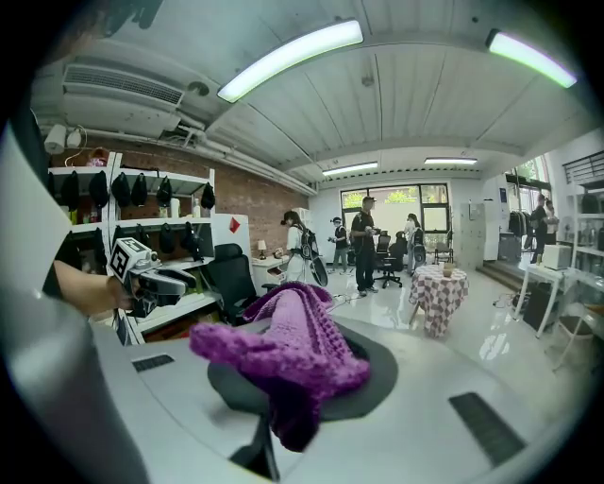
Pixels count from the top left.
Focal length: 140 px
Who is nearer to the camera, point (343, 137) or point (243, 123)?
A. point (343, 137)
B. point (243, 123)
B
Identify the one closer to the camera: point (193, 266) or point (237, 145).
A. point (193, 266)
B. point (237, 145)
A
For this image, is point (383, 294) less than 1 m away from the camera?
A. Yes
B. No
B
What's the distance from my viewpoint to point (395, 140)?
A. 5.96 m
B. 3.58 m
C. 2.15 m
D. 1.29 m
C
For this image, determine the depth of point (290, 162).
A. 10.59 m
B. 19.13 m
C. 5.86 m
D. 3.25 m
D
